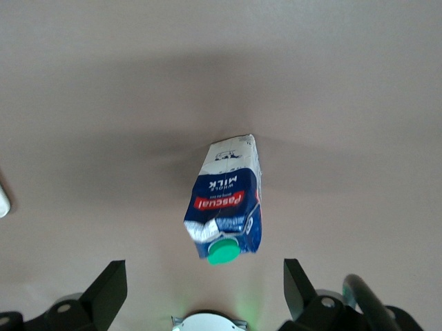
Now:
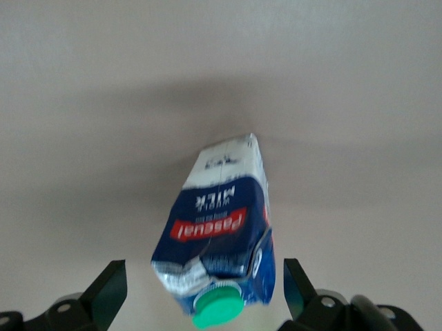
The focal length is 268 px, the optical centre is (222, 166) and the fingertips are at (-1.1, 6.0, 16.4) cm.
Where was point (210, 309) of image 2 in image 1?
[219, 252]
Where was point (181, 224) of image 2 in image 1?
[201, 199]
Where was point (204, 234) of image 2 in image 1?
[216, 206]
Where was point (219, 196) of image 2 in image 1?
[226, 182]
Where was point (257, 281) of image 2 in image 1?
[249, 237]
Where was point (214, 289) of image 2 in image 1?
[222, 240]
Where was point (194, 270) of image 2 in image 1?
[210, 227]
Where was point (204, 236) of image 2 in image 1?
[215, 207]
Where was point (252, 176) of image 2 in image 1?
[249, 168]
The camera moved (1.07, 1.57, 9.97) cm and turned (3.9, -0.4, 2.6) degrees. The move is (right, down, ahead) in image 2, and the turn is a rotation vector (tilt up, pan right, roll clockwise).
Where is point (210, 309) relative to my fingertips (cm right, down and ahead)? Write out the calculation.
In image 1: (219, 252)
Lens distortion: small
Without the rotation = (219, 252) rotated by (-3.9, 0.4, -2.6) degrees = (225, 273)
Parallax in y = 273 − 309 = -36 px
Pixels from centre = 273 − 166 = 107 px
Depth = (focal length × move down − pixels from centre × move ahead) / parallax = (268 × 1.57 − 107 × 9.97) / (-36) = (420.76 − 1066.79) / (-36) = -646.03 / (-36) = 17.9 cm
Right of the camera = (x − centre x) × depth / focal length = (210 − 222) × 17.9 / 268 = -0.8 cm
Down from the camera = (y − centre y) × depth / focal length = (309 − 166) × 17.9 / 268 = 9.6 cm
From the fingertips = (right, down, depth) − fingertips = (-0.8, 9.6, 17.9) − (-1.1, 6.0, 16.4) = (0.3, 3.6, 1.5) cm
Is that point where the fingertips would close? no
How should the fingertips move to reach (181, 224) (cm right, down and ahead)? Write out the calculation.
In image 1: (201, 199)
Lens distortion: small
Without the rotation = (201, 199) rotated by (-3.9, 0.4, -2.6) degrees = (205, 219)
Parallax in x = 205 − 181 = 24 px
Pixels from centre = 205 − 222 = -17 px
Depth = (focal length × move right − pixels from centre × move ahead) / parallax = (268 × 1.07 − (-17) × 9.97) / 24 = (286.76 − (-169.49)) / 24 = 456.25 / 24 = 19.0 cm
Right of the camera = (x − centre x) × depth / focal length = (181 − 222) × 19.0 / 268 = -2.9 cm
Down from the camera = (y − centre y) × depth / focal length = (224 − 166) × 19.0 / 268 = 4.1 cm
From the fingertips = (right, down, depth) − fingertips = (-2.9, 4.1, 19.0) − (-1.1, 6.0, 16.4) = (-1.8, -1.9, 2.6) cm
Is that point where the fingertips would close? no
